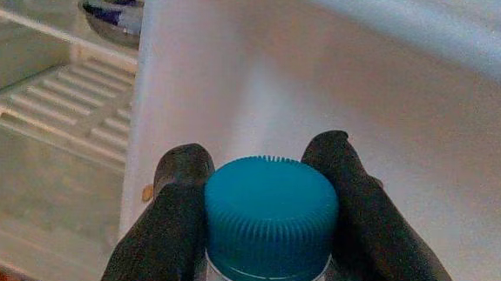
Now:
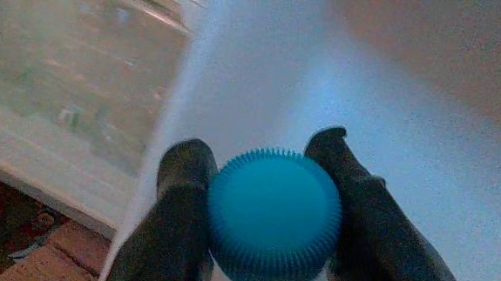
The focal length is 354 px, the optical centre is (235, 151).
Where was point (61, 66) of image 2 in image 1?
[68, 194]
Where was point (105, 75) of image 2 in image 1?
[97, 198]
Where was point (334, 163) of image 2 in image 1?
on the gripper
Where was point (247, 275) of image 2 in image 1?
on the gripper
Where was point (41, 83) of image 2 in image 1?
[58, 205]
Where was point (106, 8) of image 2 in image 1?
[85, 160]
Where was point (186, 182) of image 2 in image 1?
on the gripper
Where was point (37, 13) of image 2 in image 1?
[44, 163]
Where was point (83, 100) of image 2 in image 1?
[87, 214]
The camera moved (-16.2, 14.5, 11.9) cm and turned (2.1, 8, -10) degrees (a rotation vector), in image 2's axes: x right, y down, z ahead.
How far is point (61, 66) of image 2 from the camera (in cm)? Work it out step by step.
Same point in image 1: (68, 194)
Lens distortion: small
Without the rotation = (68, 194) rotated by (-2.1, -8, 10) degrees = (-4, 174)
Shift in y = 174 - 66 = 108 px
Pixels from centre = 174 - 151 = 23 px
Depth = (focal length * move down - pixels from centre * move ahead) / shift = (354 * 14.5 - 23 * 11.9) / 108 = (5133 - 273.7) / 108 = 4859.3 / 108 = 45.0 cm
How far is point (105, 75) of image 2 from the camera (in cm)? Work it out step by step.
Same point in image 1: (97, 198)
Lens distortion: small
Without the rotation = (97, 198) rotated by (-2.1, -8, 10) degrees = (28, 184)
Shift in y = 184 - 75 = 109 px
Pixels from centre = 184 - 151 = 33 px
Depth = (focal length * move down - pixels from centre * move ahead) / shift = (354 * 14.5 - 33 * 11.9) / 109 = (5133 - 392.7) / 109 = 4740.3 / 109 = 43.5 cm
